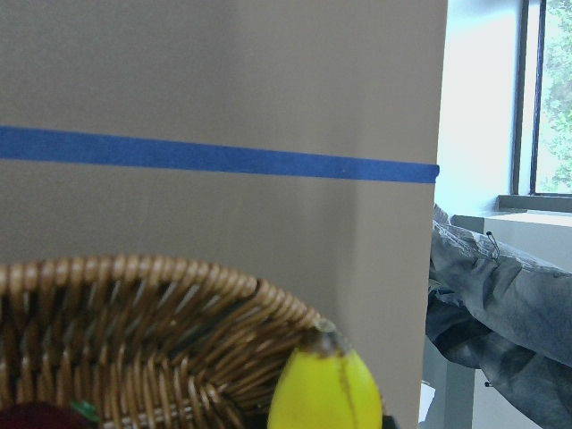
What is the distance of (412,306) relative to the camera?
220mm

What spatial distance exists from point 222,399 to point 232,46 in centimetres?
13.8

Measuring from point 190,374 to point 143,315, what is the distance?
1.62 inches

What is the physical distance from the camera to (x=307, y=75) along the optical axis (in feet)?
0.582

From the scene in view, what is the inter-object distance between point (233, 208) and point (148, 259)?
0.058 metres

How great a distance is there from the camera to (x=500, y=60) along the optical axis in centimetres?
146.8

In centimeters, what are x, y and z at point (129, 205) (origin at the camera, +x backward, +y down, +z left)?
(-14.6, -0.3, 5.6)

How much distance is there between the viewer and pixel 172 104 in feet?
0.495

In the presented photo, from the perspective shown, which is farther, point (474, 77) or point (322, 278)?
point (474, 77)

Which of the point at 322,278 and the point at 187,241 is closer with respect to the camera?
the point at 187,241

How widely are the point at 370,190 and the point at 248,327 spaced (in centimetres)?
9.5

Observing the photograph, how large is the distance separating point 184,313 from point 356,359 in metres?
0.057

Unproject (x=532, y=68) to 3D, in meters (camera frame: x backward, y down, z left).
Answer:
(-1.525, -0.538, -0.913)

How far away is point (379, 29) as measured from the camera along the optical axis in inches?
7.62

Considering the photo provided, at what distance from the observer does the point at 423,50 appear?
0.208 meters

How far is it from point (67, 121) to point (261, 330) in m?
0.094

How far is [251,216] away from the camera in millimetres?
170

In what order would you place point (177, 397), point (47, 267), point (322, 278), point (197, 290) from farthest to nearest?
point (322, 278) → point (177, 397) → point (197, 290) → point (47, 267)

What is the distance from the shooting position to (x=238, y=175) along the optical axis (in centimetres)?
16.6

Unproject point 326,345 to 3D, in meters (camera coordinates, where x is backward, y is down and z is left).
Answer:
(-0.132, 0.042, -0.013)

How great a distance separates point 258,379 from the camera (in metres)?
0.156

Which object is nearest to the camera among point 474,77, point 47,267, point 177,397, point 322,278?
point 47,267

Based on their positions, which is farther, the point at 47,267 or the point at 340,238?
the point at 340,238
